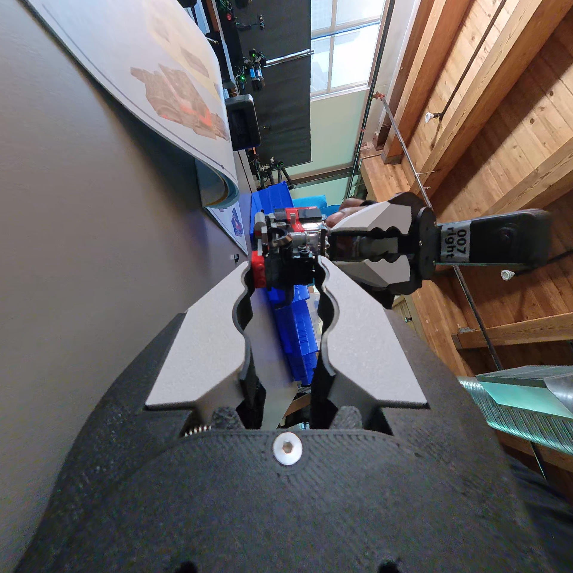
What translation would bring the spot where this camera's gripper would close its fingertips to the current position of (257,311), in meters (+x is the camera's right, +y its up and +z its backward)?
(-0.050, -0.059, -0.265)

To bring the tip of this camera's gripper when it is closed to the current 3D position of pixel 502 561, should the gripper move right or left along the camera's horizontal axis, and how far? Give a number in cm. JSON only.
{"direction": "right", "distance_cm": 3.3}

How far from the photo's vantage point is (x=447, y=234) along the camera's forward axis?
0.25 m

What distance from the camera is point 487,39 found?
8.408ft

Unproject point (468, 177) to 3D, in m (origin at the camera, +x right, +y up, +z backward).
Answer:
(2.398, 1.434, -3.169)

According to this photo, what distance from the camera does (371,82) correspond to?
12.511ft

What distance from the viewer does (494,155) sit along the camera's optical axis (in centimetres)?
273.3

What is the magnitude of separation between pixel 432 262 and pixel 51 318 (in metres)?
0.28

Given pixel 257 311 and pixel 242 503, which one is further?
pixel 257 311

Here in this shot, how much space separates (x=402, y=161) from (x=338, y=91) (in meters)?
1.75

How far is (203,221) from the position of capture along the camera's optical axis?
21.4cm

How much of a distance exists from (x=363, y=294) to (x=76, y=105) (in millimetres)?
133

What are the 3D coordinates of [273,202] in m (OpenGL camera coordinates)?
(-0.033, 0.210, -0.600)

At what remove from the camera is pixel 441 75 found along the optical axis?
3.27 m

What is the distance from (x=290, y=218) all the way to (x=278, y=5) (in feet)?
13.48

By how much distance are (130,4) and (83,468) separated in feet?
0.71

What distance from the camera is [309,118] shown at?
411.7 cm

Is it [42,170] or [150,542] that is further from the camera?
[42,170]

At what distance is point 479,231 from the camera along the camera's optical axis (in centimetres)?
22.2

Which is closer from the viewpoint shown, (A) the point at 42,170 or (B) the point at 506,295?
(A) the point at 42,170

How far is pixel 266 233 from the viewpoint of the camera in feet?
0.45

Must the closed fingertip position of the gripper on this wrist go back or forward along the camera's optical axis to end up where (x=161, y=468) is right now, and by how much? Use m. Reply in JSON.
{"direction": "back", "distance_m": 0.105}

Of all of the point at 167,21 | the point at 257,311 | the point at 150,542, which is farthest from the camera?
the point at 257,311

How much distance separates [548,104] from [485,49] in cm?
108.4

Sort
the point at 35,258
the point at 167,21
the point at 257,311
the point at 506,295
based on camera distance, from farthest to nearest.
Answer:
the point at 506,295 → the point at 257,311 → the point at 167,21 → the point at 35,258

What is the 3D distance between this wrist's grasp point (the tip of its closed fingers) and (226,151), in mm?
107

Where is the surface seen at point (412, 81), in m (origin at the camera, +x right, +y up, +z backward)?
(1.791, 2.911, -3.406)
